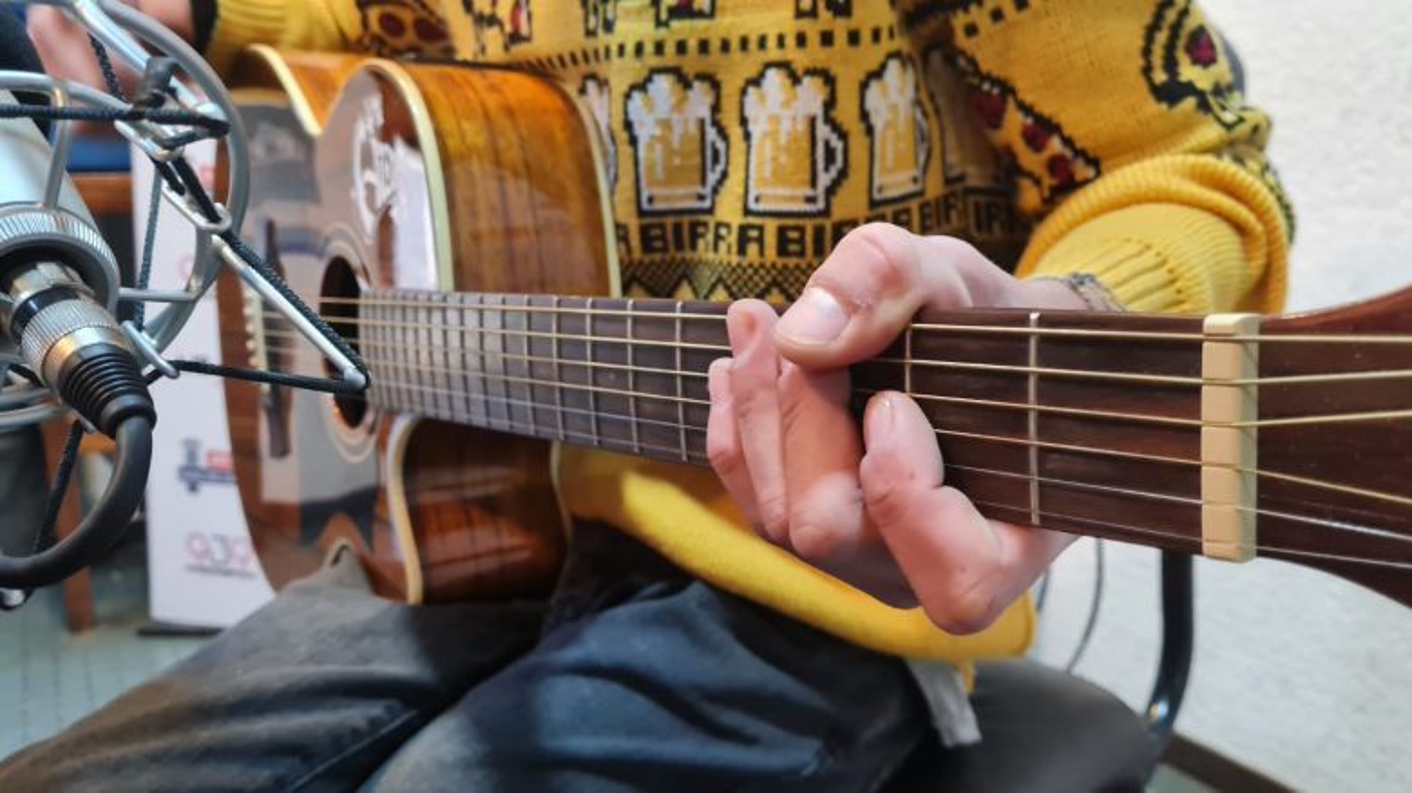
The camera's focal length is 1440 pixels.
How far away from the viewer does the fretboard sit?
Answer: ~36.7 centimetres
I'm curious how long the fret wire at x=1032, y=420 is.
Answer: ~5.3 centimetres
